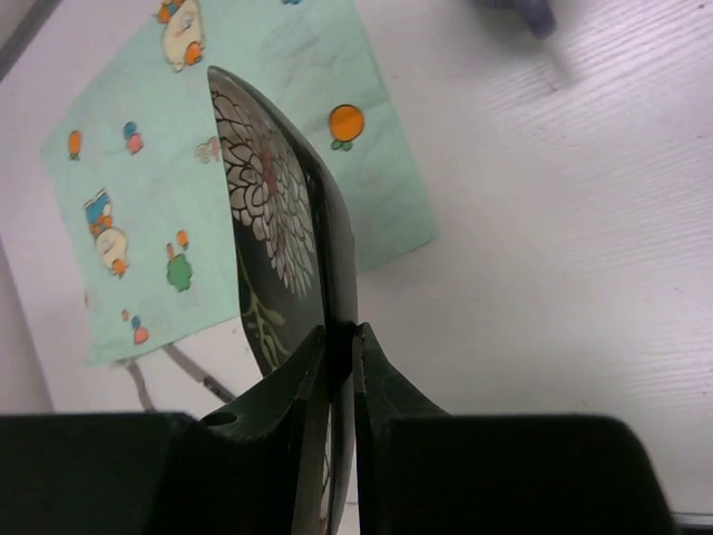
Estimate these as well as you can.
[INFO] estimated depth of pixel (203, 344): 54.3 cm
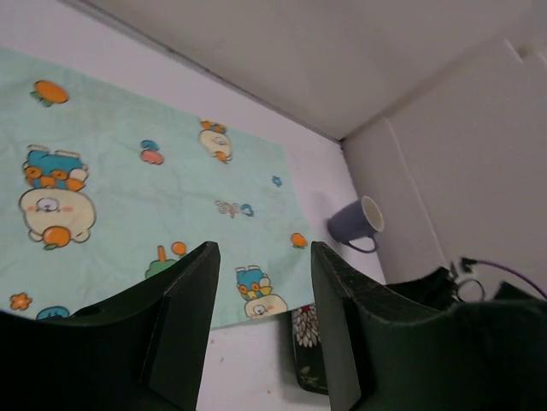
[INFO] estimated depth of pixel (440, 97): 88.8 cm
